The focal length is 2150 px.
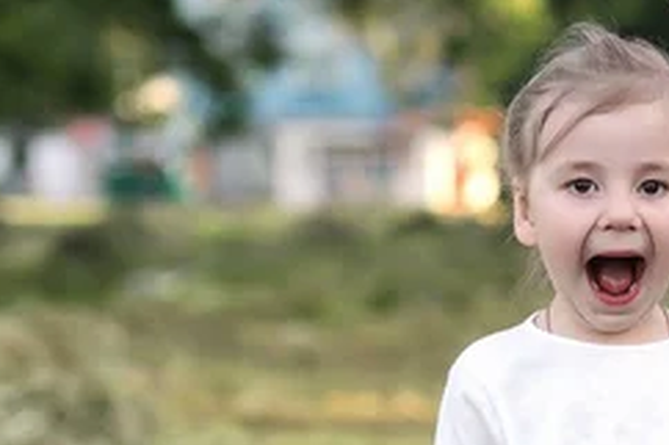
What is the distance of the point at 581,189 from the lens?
2.45 metres

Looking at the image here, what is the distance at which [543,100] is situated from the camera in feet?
8.18

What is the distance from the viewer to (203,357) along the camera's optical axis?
13.1 m

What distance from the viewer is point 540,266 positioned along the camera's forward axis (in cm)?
266

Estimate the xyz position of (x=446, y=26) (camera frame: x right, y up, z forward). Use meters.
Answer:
(1.19, 2.10, 22.93)

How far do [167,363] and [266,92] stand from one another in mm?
43275

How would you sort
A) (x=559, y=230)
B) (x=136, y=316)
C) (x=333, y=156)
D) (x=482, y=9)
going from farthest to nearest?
(x=333, y=156), (x=482, y=9), (x=136, y=316), (x=559, y=230)

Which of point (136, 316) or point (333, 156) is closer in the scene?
point (136, 316)

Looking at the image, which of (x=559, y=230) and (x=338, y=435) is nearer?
(x=559, y=230)

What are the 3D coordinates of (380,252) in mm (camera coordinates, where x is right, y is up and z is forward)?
(413, -275, 19460)

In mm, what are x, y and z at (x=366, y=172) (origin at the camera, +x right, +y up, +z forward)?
(847, 1327, 57358)

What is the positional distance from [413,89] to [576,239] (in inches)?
1173

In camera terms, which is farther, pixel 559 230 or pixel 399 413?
pixel 399 413

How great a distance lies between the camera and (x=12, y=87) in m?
18.7

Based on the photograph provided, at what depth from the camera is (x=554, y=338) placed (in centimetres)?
245

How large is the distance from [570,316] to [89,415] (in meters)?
4.13

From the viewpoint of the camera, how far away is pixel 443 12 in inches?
870

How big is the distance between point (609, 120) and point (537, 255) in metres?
0.28

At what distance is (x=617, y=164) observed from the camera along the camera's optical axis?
7.97 ft

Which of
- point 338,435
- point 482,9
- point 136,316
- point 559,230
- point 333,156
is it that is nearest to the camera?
point 559,230

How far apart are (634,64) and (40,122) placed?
710 inches

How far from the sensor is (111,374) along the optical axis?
744 centimetres

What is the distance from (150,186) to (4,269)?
105 ft
